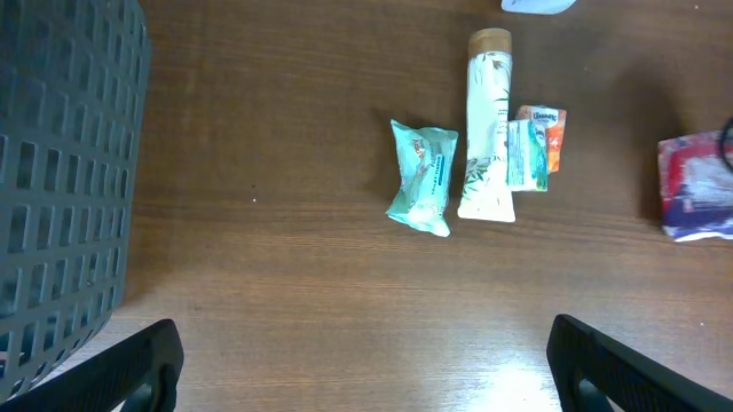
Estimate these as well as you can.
**Tell me how much farther the gripper must advance to line up with the teal packet seen at (x=426, y=144). Use m. Return JSON.**
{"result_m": 0.307}

**How far do the fingertips need to slide left or right to match up with the teal packet seen at (x=426, y=144)? Use m. Return JSON. Use signs: + is right.**
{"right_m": 0.061}

